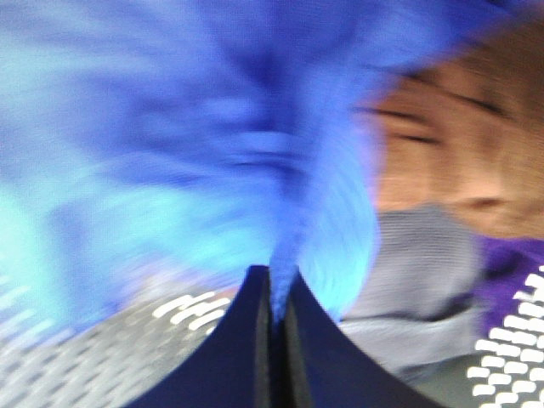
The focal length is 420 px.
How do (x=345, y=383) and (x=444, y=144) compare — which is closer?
(x=345, y=383)

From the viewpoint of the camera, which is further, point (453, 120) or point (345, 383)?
point (453, 120)

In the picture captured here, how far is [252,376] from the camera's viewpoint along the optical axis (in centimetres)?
6.7

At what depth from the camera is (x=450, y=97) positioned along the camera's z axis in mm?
179

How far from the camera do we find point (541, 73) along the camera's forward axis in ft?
0.561

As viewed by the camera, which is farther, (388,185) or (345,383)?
(388,185)

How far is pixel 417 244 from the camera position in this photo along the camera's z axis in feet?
0.644

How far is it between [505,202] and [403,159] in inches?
1.85

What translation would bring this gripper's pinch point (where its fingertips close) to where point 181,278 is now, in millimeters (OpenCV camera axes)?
(-45, 15, 92)

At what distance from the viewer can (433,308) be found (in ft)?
0.642

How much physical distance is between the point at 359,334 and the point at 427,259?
51mm

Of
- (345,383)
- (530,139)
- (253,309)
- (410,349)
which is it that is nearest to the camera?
(345,383)

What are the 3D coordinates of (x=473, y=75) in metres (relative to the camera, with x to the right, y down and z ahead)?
(0.084, -0.046, 0.176)

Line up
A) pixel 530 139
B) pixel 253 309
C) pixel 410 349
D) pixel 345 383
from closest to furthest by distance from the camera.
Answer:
pixel 345 383
pixel 253 309
pixel 530 139
pixel 410 349

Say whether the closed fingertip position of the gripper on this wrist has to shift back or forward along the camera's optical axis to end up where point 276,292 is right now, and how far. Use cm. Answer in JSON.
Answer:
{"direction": "back", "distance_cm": 2.2}

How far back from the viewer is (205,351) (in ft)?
0.248

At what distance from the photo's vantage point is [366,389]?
0.063 metres

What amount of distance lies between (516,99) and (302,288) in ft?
0.442

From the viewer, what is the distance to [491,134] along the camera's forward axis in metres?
0.176

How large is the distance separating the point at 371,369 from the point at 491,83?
149 mm

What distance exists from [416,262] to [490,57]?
0.094m

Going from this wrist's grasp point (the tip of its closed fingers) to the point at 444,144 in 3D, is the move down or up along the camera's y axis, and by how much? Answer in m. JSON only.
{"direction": "up", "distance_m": 0.049}

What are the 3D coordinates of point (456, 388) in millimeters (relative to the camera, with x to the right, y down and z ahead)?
(102, 112, 233)

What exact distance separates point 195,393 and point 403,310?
160 mm

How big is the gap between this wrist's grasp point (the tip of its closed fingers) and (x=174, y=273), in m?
0.103

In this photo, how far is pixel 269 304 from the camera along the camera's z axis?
9.5 cm

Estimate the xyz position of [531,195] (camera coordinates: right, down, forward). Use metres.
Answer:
(0.111, 0.004, 0.180)
